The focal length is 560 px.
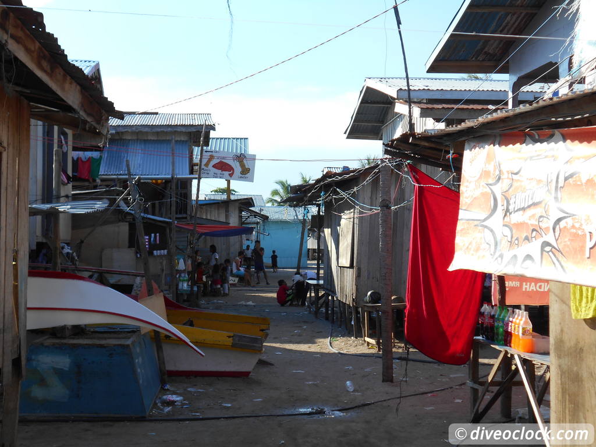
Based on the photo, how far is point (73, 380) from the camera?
664cm

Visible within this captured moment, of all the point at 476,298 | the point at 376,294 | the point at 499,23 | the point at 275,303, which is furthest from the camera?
the point at 275,303

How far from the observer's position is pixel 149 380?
7320 mm

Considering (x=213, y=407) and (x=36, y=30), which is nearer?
(x=36, y=30)

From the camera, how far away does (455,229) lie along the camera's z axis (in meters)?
6.36

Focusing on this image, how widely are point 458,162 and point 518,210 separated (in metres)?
2.27

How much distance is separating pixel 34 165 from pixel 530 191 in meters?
12.2

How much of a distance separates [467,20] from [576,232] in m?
7.03

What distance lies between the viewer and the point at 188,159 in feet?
70.8

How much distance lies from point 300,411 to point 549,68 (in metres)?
6.71

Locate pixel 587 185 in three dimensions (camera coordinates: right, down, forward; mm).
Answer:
(1873, -243, 3646)

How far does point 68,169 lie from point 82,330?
377 inches

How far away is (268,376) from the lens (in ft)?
30.5

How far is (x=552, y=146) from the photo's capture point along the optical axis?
13.2 feet

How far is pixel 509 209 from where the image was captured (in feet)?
14.4

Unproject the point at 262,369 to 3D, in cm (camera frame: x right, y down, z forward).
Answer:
(-61, 252, 969)

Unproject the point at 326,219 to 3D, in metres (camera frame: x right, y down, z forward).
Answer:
(0.91, -0.12, 18.27)

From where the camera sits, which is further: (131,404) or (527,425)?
(131,404)

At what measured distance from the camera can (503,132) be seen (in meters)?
4.57

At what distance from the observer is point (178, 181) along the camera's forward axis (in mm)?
21688

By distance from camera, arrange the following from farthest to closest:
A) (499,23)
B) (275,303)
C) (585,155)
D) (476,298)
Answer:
(275,303)
(499,23)
(476,298)
(585,155)

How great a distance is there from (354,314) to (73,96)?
947 centimetres

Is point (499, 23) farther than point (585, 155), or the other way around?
point (499, 23)
